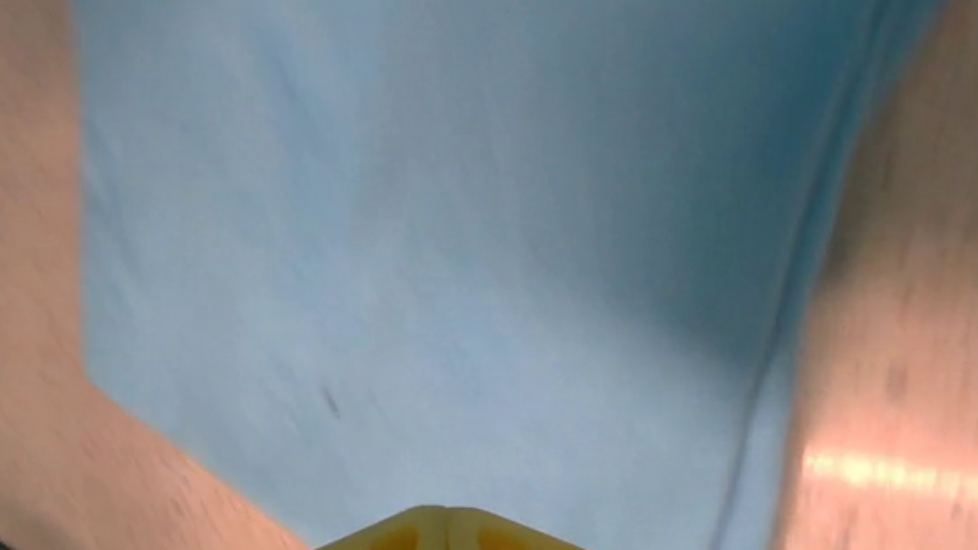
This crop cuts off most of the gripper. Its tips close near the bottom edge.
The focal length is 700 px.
The gripper is lined up with the blue fabric located at [467, 142] once it moves 0 inches to the right and 1 inch up.
Projected onto the approach axis, the distance from the fingertips to the blue fabric located at [467, 142] comes to 4 inches.
